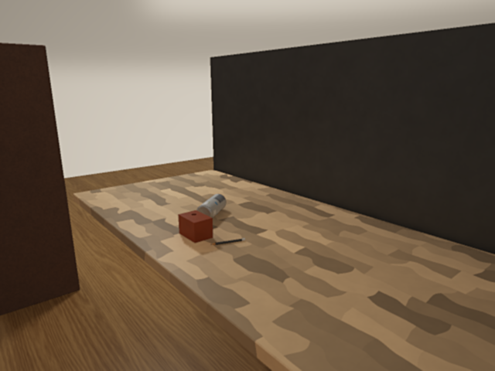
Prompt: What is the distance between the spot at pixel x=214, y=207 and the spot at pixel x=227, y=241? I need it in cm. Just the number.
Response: 19.2

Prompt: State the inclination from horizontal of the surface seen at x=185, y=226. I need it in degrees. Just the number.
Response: 90

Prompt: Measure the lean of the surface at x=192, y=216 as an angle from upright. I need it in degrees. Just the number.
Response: 89

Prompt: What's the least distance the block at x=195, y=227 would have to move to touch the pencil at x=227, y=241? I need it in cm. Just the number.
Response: 3.9

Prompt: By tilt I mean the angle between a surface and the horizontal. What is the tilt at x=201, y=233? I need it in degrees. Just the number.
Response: 90

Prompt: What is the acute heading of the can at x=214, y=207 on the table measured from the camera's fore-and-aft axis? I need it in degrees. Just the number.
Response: 17

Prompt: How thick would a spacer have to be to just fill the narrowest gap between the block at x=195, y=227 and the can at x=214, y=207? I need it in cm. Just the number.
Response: 5.5

